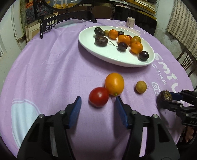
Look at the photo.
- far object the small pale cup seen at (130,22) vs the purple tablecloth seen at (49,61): The small pale cup
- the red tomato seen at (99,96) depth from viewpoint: 11 cm
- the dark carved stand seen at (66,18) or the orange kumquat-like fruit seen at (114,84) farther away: The dark carved stand
